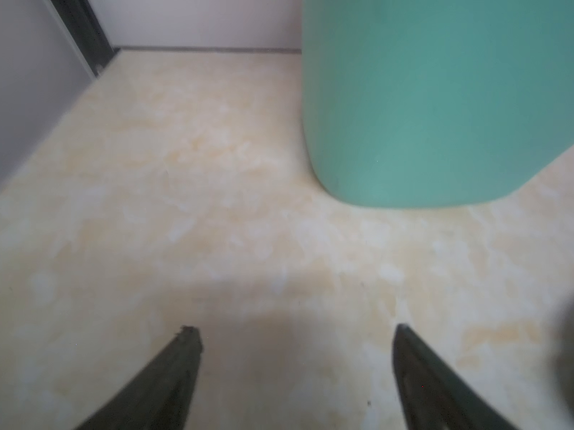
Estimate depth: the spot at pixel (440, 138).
approximately 13.2 cm

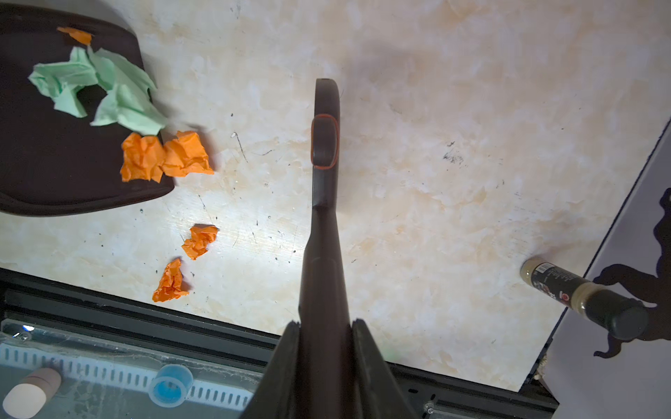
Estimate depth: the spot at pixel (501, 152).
approximately 29.9 cm

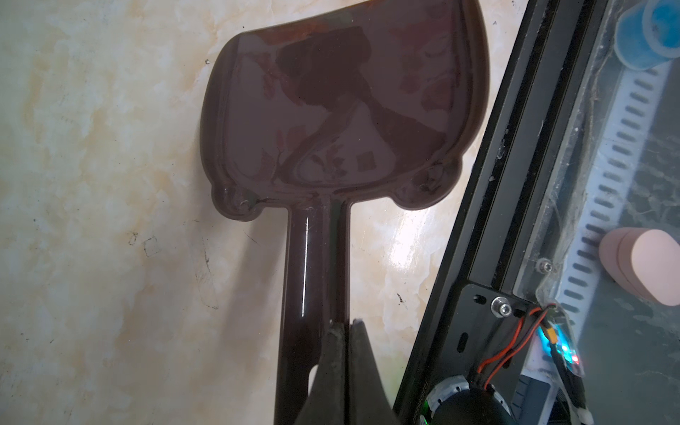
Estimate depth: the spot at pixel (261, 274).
approximately 19.2 cm

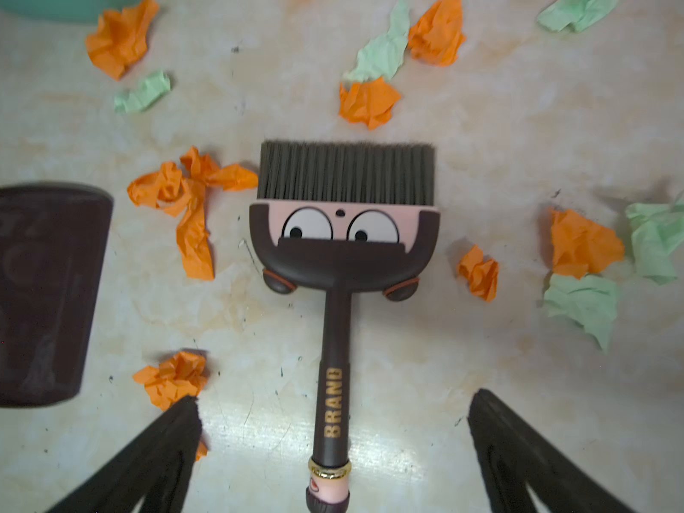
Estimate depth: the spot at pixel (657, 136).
approximately 24.5 cm

